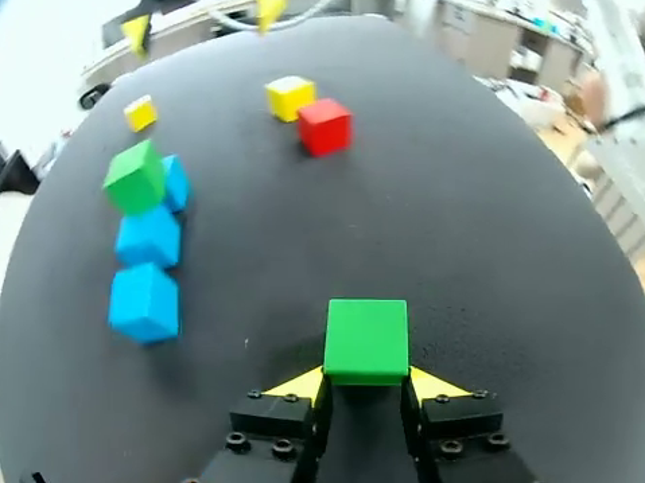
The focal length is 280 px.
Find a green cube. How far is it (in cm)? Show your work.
Location: (366, 330)
Edge pixels: (366, 300), (366, 384)
Size in pixels = 384 - 300 = 84 px
Real size ≈ 3.3 cm
Distance = focal length × real size / size in pixels = 280 × 3.3 / 84 = 11.0 cm
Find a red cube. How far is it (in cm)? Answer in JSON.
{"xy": [323, 121], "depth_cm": 17.4}
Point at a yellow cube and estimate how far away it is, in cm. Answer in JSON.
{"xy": [291, 92], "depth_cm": 20.0}
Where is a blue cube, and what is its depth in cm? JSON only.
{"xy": [144, 293], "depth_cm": 10.8}
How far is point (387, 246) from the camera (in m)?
0.162
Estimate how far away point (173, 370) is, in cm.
11.8
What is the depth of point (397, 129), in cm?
22.3
